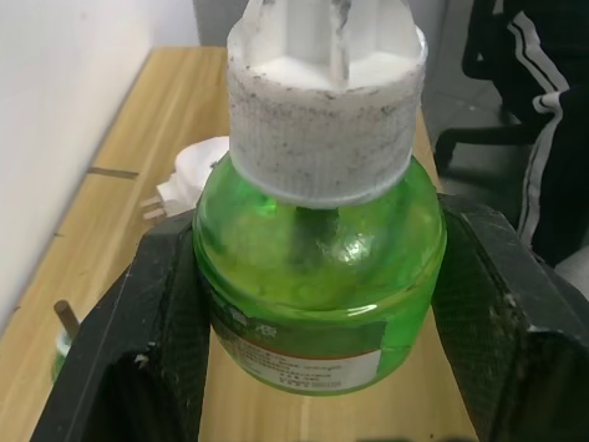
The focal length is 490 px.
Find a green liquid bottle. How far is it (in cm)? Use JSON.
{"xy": [321, 291], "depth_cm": 6.6}
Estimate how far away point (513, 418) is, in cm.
6.5
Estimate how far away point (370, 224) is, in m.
0.066
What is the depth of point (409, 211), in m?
0.069
